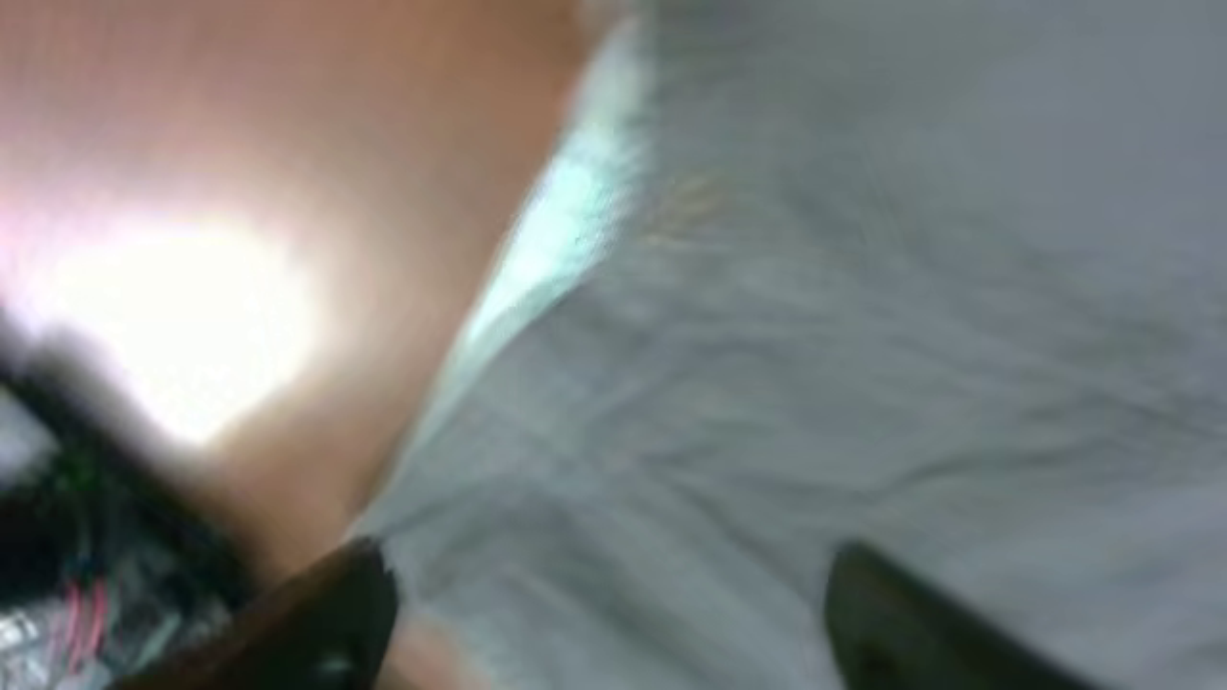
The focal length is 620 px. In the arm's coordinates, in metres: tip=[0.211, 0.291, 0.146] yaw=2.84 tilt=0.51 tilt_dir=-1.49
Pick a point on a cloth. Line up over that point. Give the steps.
Cloth: at (879, 347)
Where the gripper would land: (688, 445)
Error right in the image: about 0.071 m
Error up in the image: about 0.039 m
Image right, in the arm's axes = (cos(yaw), sin(yaw)) = (cos(2.84), sin(2.84)) = (-0.955, 0.297)
Image up, in the arm's axes = (-sin(yaw), cos(yaw)) = (-0.297, -0.955)
Move = error right * image right + error up * image up = 0.071 * (-0.955, 0.297) + 0.039 * (-0.297, -0.955) = (-0.079, -0.016) m
Target = tip + move = (0.211, 0.291) + (-0.079, -0.016) = (0.132, 0.275) m
Length of the move = sqrt((-0.079)^2 + (-0.016)^2) = 0.081 m
Lined up already (within 0.02 m)? 0.081 >= 0.02, so no
